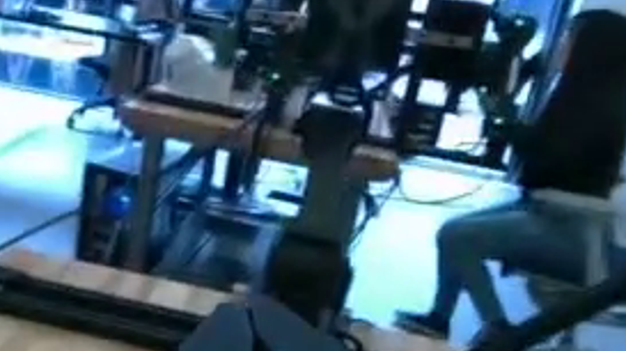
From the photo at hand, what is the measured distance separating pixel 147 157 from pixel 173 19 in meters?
2.046

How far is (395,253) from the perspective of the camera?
374.9 centimetres

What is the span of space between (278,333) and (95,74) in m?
4.899

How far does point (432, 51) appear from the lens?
0.596 meters

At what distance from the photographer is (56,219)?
325.5 centimetres

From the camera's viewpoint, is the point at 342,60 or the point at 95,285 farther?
the point at 95,285

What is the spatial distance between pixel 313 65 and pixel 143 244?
1.797 metres

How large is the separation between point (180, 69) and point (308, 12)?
1.761m

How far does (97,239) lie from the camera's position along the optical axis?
8.768 feet

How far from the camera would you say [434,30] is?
1.945ft

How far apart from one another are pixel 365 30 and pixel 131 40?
346.6cm

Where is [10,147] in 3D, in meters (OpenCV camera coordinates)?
(-1.795, -0.168, 4.202)

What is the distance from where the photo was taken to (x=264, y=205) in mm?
3524

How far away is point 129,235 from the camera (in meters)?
2.305

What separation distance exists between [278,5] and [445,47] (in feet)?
0.433

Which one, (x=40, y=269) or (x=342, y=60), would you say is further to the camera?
(x=40, y=269)

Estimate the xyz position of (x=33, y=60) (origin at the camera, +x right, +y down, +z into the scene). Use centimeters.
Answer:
(-185.1, -76.6, 473.0)

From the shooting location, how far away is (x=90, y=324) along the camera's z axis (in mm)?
791

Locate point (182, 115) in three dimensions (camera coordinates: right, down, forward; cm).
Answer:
(-36.3, -16.4, 203.3)

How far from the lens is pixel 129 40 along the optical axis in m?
3.850
